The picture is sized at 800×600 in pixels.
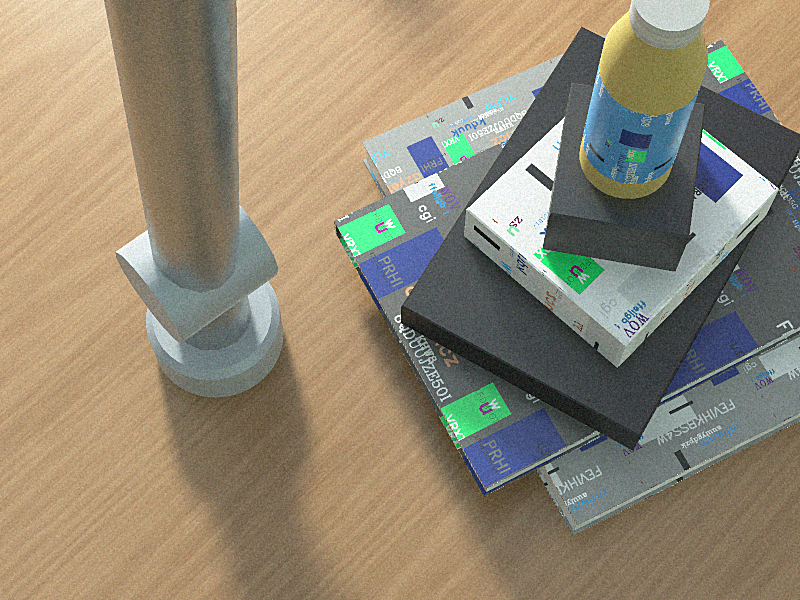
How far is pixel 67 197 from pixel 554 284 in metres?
0.292

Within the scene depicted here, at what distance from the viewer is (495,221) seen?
0.754 m

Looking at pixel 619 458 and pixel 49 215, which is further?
pixel 49 215

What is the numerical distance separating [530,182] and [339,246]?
0.135 metres

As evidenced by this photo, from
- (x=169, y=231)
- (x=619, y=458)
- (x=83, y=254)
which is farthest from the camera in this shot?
(x=83, y=254)

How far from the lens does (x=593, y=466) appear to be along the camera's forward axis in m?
0.778

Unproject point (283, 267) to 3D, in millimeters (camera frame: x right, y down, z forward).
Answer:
(-64, -18, 845)

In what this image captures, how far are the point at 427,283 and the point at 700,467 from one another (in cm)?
17.4

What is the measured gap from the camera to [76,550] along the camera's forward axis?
2.567ft

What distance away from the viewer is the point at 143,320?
0.832 meters

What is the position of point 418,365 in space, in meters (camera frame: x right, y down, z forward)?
(0.009, 0.033, 0.783)

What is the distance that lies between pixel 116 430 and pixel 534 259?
0.240 m

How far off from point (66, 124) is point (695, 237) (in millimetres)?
367

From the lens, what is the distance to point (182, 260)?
0.668 m

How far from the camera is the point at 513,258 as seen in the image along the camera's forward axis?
0.756 meters

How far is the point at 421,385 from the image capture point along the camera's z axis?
0.794 m

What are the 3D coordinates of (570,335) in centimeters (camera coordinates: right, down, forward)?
(8.5, 1.8, 76.4)

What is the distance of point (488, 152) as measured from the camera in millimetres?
831

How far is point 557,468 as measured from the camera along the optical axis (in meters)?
0.777

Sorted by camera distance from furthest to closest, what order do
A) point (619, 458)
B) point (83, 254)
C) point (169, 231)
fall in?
point (83, 254)
point (619, 458)
point (169, 231)

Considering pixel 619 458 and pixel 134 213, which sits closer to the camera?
pixel 619 458

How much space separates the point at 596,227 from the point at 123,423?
0.274 m
